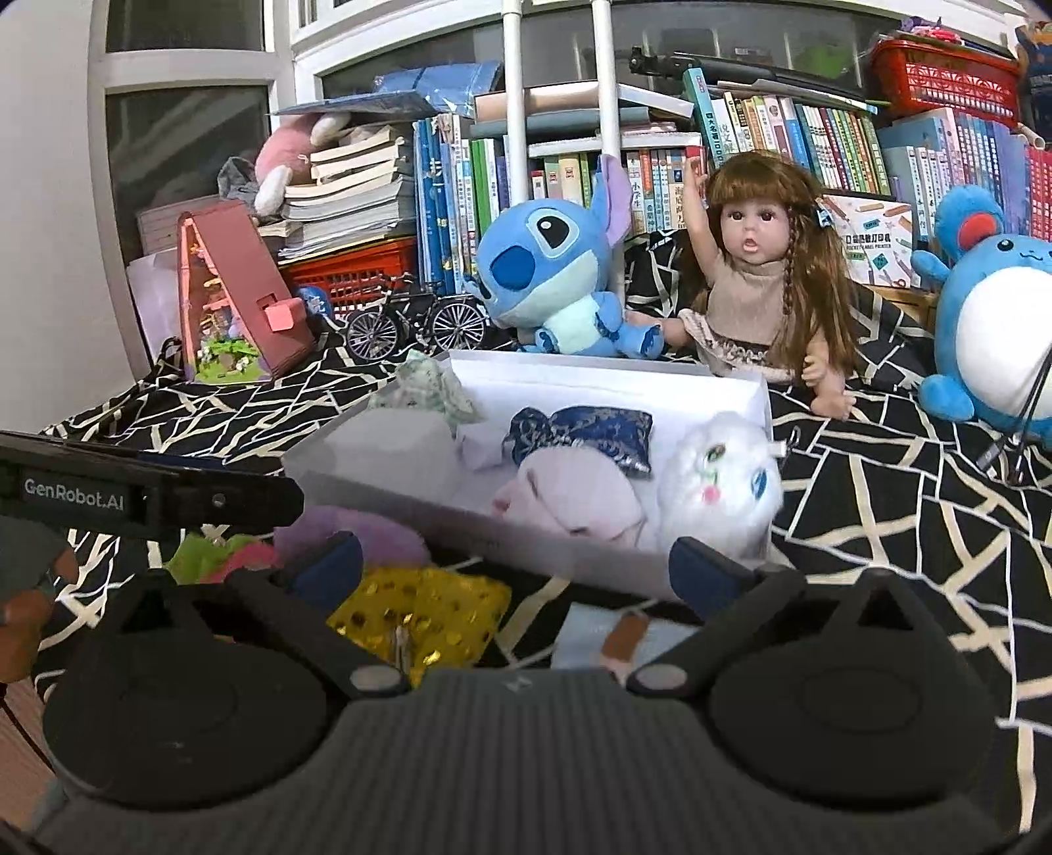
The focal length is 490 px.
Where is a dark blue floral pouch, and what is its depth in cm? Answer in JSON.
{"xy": [615, 431], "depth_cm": 30.1}
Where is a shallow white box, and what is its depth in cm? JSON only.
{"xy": [681, 396], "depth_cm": 39.4}
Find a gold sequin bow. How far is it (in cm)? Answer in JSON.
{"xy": [451, 615], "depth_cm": 18.3}
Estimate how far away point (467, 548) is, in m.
0.26
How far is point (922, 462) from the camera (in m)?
0.27
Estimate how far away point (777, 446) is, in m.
0.21
